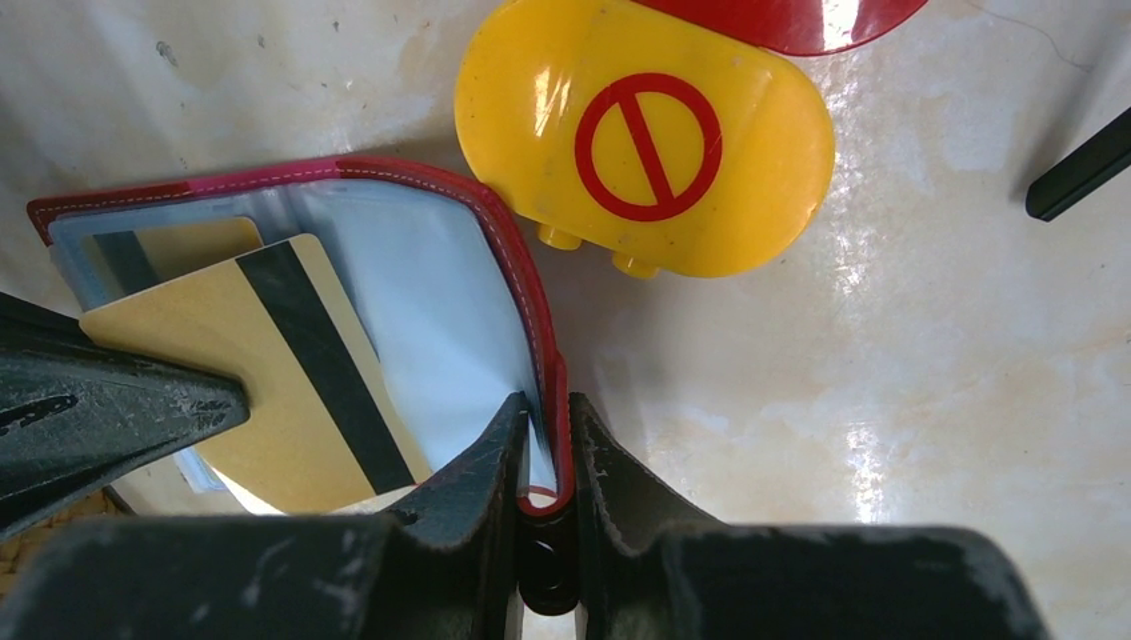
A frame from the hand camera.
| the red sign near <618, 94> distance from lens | 9.7 centimeters |
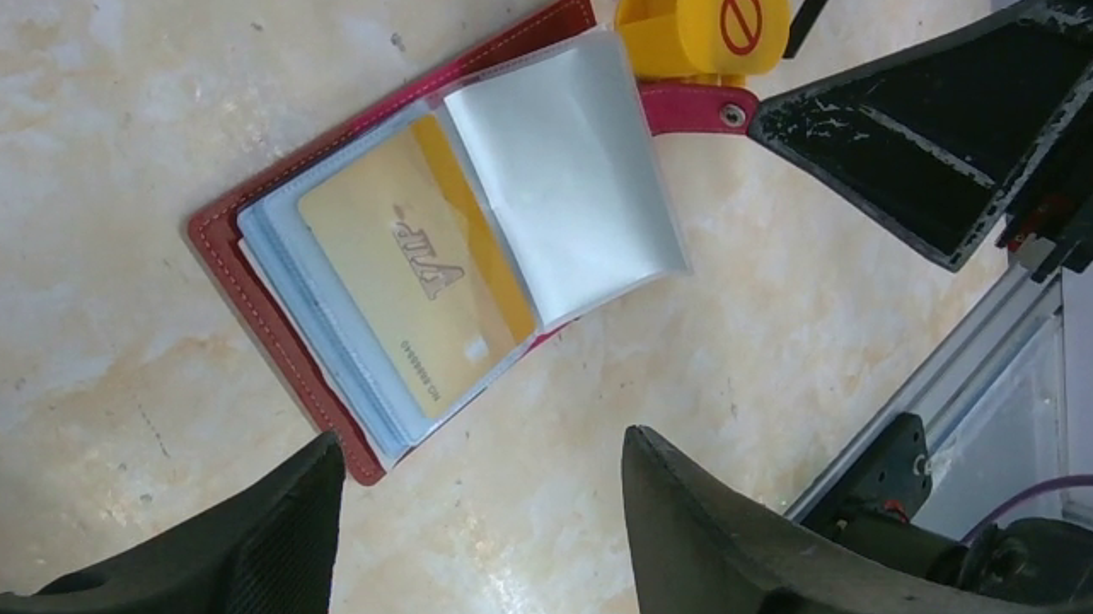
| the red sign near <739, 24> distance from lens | 27.0 centimeters |
